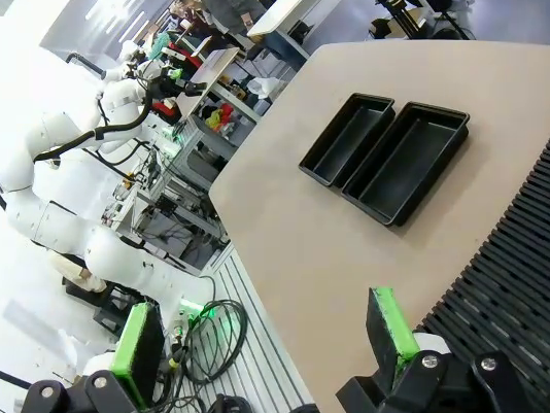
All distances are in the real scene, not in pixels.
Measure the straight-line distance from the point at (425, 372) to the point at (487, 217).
362 mm
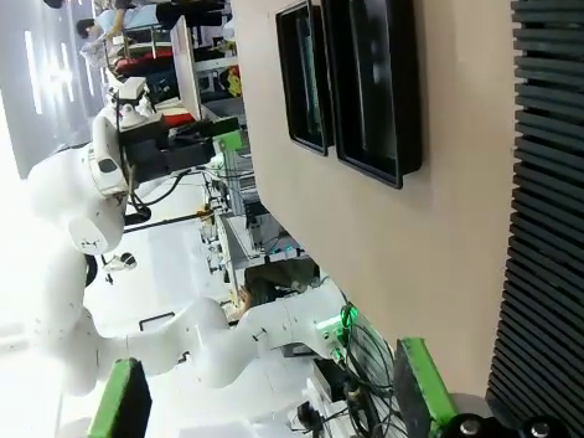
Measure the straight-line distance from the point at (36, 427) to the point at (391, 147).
3636 mm
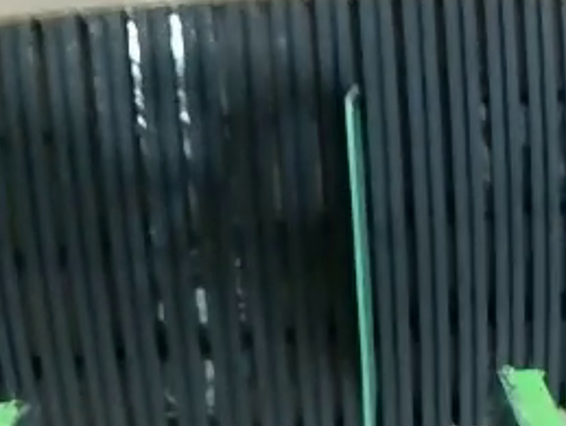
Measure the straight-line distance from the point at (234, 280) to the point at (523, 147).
121 mm
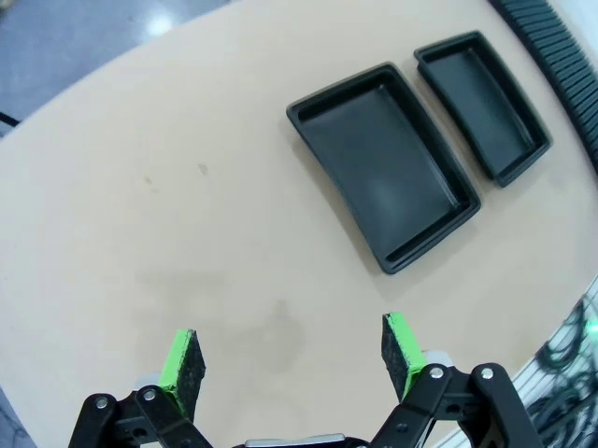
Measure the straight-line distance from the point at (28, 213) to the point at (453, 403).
410 mm
